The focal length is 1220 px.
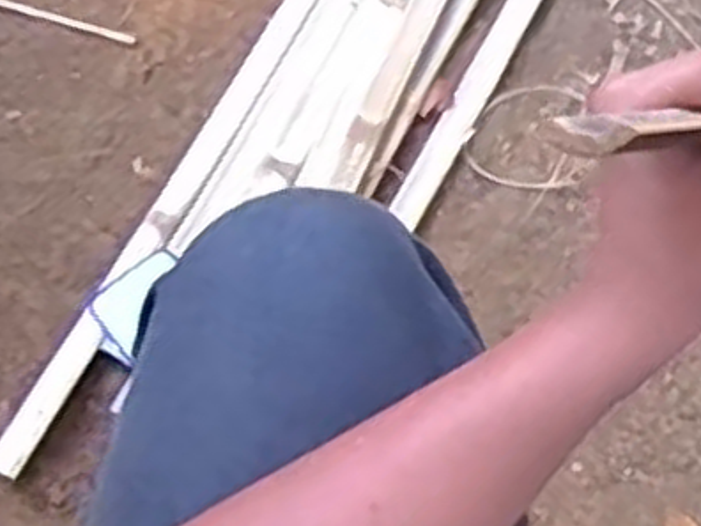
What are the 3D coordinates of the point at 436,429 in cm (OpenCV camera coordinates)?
(3.1, 5.9, 43.7)

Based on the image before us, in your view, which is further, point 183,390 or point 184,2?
point 184,2

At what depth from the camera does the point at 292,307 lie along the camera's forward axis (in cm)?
50.2

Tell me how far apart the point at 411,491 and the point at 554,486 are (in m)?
0.479

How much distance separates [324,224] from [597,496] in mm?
451

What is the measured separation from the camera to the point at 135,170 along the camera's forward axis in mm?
1033

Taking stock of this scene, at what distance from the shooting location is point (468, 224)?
0.983 metres

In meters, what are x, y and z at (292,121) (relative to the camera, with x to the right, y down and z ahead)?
(-0.047, -0.118, 1.024)

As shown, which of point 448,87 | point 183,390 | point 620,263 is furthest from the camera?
point 448,87

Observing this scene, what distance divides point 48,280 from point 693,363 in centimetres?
51.5

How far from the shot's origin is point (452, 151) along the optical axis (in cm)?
100.6

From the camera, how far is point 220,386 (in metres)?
0.504

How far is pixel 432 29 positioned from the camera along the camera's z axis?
3.410 feet

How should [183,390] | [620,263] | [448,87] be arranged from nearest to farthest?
[620,263] < [183,390] < [448,87]

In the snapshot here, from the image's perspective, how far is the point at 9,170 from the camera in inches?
42.53

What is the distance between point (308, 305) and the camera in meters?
0.502

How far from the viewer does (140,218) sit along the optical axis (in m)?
1.028

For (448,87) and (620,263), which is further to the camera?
(448,87)

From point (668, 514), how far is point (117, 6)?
655 millimetres

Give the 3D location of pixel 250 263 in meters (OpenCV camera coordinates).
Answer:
(-0.040, 0.000, 0.508)

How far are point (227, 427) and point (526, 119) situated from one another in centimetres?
57.1
